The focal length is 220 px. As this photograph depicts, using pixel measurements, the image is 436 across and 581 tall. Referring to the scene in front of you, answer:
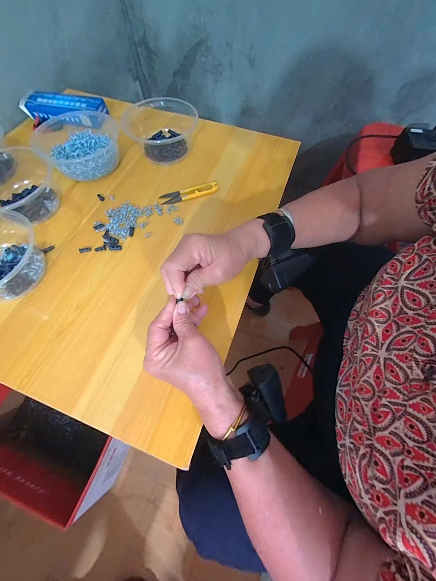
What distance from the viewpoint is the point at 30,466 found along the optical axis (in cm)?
53.5

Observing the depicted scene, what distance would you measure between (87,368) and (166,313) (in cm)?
13.2

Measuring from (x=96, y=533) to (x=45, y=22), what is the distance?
1.266 meters

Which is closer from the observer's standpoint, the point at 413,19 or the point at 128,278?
the point at 128,278

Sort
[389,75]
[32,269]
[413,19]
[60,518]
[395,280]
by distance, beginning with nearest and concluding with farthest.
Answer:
[395,280] → [32,269] → [60,518] → [413,19] → [389,75]

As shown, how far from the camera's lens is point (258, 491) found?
7.84 inches

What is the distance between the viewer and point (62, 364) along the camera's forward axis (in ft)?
0.881

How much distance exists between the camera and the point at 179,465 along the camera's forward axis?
9.01 inches

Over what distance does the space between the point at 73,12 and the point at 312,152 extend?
0.753 m

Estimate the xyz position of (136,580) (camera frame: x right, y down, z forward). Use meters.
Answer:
(-0.201, 0.717, 0.532)

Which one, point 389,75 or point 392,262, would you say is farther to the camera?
point 389,75

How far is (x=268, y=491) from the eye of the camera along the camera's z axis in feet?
0.647

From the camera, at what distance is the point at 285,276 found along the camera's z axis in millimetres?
264

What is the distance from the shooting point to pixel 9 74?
44.6 centimetres

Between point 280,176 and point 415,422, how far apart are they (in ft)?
1.404

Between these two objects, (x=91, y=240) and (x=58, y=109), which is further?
(x=58, y=109)

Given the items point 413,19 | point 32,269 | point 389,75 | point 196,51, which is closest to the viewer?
point 32,269

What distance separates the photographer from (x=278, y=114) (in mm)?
733

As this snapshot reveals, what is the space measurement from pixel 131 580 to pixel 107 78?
1362mm

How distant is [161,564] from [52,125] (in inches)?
42.28

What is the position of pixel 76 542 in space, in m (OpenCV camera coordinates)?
(-0.379, 0.678, 0.579)

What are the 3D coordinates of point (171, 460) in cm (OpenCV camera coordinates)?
(-5.0, 18.1, 22.9)

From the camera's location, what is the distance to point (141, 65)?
2.324 feet
